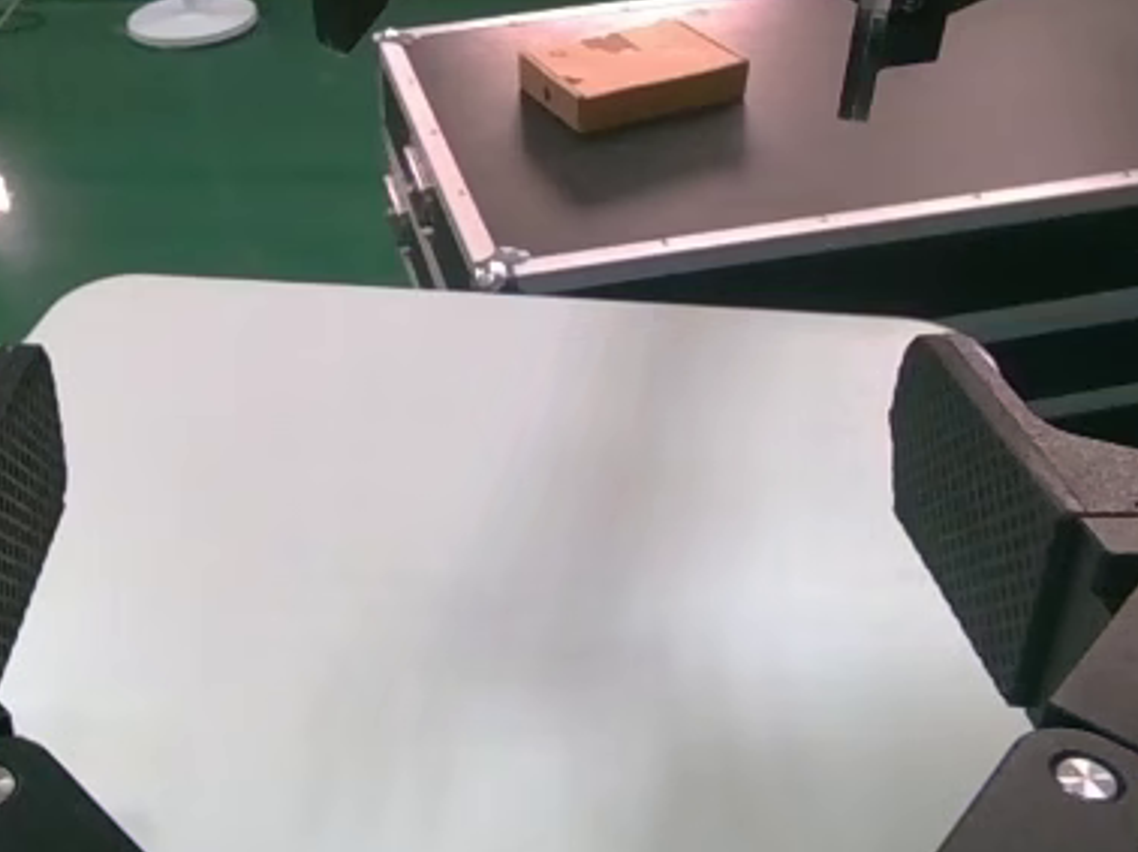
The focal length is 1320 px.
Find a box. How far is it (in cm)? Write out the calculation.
Location: (615, 79)
Endpoints: (530, 98), (730, 53)
Apparent size = √((730 − 530)² + (98 − 53)²) = 205 px
Physical size ≈ 26.7 cm
Depth = focal length × physical size ÷ apparent size = 1320 × 26.7 ÷ 205 = 171.9 cm
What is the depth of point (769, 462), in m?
0.689
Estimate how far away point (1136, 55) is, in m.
1.779
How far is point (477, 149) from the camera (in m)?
1.570
